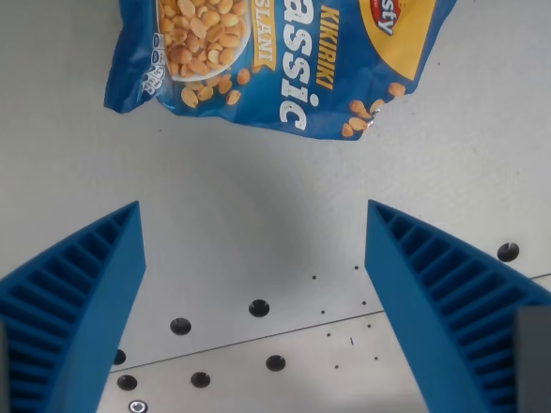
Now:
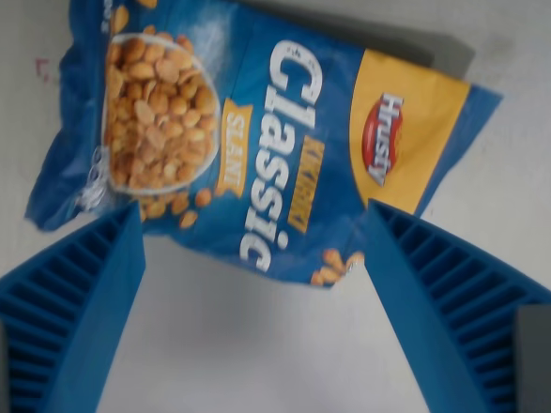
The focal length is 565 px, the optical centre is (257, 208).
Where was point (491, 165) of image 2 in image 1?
[483, 13]
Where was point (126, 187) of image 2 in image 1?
[179, 76]
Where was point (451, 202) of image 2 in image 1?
[454, 52]
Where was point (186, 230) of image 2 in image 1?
[233, 106]
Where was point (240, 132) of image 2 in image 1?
[267, 11]
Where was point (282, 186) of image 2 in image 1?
[307, 54]
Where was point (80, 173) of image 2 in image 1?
[144, 56]
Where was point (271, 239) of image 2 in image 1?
[305, 102]
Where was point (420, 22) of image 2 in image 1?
out of view
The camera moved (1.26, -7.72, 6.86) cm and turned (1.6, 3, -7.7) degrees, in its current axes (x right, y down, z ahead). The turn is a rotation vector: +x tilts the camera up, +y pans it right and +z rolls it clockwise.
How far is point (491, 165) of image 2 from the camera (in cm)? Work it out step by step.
Same point in image 1: (483, 13)
Lens distortion: small
Corrected for the turn = (483, 13) rotated by (-1.6, -3, 7.7) degrees = (470, 63)
Disparity in y = 63 - 165 = -102 px
Pixels from centre = 63 - 208 = -145 px
Depth = (focal length * move down - pixels from centre * move ahead) / disparity = (565 * (-7.72) - (-145) * 6.86) / (-102) = (-4361.8 - (-994.7)) / (-102) = -3367.1 / (-102) = 33.0 cm
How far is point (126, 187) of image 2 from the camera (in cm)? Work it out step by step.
Same point in image 1: (179, 76)
Lens distortion: small
Corrected for the turn = (179, 76) rotated by (-1.6, -3, 7.7) degrees = (167, 80)
Disparity in y = 80 - 187 = -107 px
Pixels from centre = 80 - 208 = -128 px
Depth = (focal length * move down - pixels from centre * move ahead) / disparity = (565 * (-7.72) - (-128) * 6.86) / (-107) = (-4361.8 - (-878.08)) / (-107) = -3483.72 / (-107) = 32.6 cm
